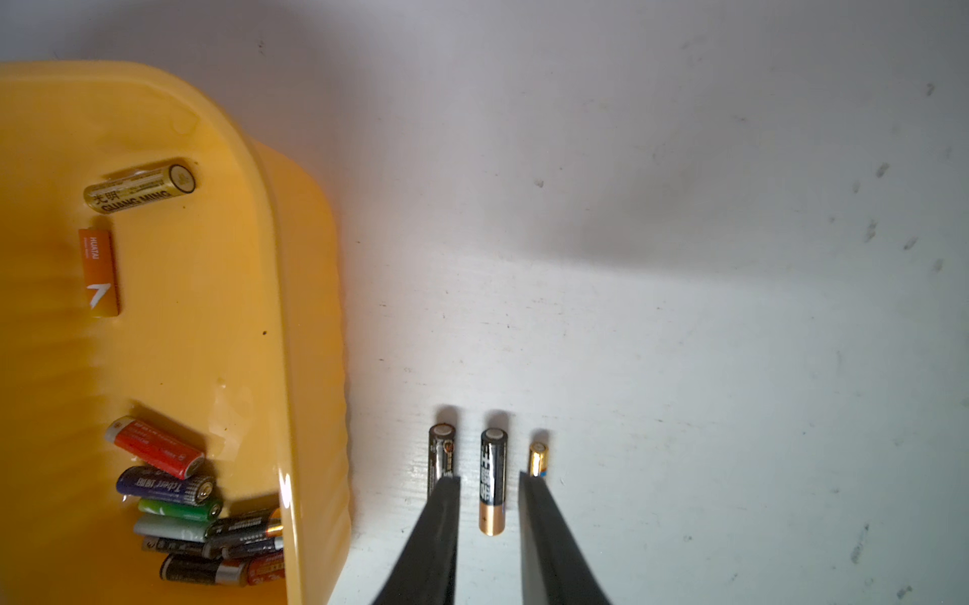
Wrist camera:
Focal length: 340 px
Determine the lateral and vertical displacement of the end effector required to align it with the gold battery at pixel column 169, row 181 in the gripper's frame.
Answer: Left 0.150 meters and up 0.063 meters.
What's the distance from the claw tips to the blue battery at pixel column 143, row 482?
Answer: 0.207 meters.
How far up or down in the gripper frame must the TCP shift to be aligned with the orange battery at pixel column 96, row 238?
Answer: Up 0.038 meters.
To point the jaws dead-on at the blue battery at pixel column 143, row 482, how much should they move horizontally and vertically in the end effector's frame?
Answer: Left 0.184 meters and down 0.075 meters.
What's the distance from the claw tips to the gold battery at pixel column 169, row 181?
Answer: 0.192 meters.
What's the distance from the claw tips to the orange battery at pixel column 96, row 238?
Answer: 0.226 meters.
